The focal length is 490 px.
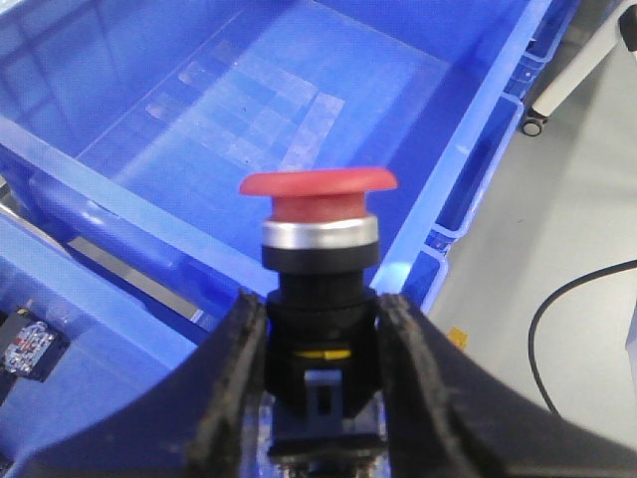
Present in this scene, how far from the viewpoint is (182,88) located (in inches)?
19.98

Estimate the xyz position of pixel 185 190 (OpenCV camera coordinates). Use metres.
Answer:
(-0.122, -0.025, 0.448)

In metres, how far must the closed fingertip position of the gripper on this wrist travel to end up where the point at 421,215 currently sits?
0.172

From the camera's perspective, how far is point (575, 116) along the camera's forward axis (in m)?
1.548

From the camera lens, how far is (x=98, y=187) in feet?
0.864

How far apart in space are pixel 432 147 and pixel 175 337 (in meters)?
0.359

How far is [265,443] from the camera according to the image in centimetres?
10.2

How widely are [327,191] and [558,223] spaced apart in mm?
1387

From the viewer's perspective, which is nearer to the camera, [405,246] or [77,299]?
[77,299]

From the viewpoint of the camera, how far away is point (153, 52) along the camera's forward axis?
1.539 feet

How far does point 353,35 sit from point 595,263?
1016mm

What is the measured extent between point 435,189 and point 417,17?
0.341 m

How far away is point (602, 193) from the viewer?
4.558ft

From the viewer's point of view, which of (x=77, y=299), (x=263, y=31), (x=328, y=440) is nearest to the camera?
(x=328, y=440)

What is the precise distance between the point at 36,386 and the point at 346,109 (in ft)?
1.223

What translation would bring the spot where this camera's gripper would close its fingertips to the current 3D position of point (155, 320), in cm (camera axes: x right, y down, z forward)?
(-7.7, 1.5, 11.6)

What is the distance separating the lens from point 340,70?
1.817 feet

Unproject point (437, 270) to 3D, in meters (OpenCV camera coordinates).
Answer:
(0.213, 0.093, 0.887)

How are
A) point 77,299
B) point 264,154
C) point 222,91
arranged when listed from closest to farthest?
point 77,299, point 264,154, point 222,91

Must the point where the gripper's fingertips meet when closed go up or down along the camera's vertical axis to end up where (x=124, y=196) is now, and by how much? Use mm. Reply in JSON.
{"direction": "up", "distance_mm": 45}

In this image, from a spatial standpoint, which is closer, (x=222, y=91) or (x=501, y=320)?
(x=222, y=91)

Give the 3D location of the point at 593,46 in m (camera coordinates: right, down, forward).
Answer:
(0.716, -0.449, 1.293)

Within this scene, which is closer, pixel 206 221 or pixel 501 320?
pixel 206 221

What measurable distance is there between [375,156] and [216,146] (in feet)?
0.520

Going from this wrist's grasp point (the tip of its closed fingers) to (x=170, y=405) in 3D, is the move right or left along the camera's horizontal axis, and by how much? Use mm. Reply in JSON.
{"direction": "left", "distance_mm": 20}

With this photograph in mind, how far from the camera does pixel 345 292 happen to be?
109 mm

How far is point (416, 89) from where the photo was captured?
55.0 centimetres
